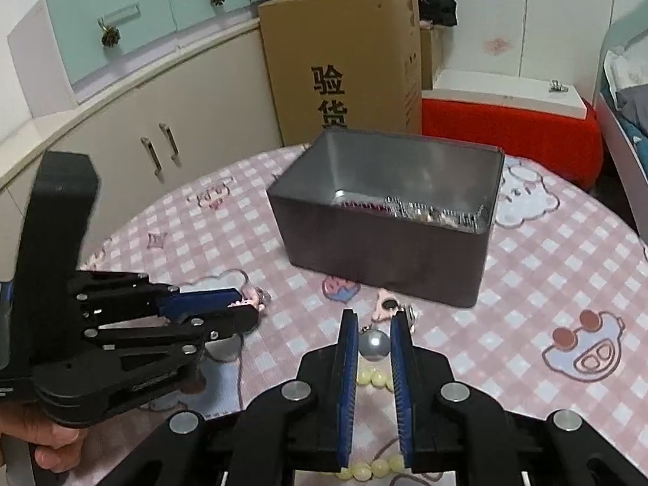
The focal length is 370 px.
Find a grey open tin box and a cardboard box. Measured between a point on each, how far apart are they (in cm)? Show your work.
Grey open tin box: pixel (391, 225), depth ~ 20.6 cm
Cardboard box: pixel (344, 59), depth ~ 99.2 cm
Gap across the image ~ 50.9 cm
Depth gap = 99.2 - 20.6 = 78.6 cm
Total distance = sqrt(gap across the image**2 + depth gap**2) = sqrt(50.9**2 + 78.6**2) = 93.6 cm
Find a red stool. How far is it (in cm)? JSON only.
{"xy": [509, 124], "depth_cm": 130.6}
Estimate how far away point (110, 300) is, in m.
0.172
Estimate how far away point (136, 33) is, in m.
0.690
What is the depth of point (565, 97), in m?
1.277
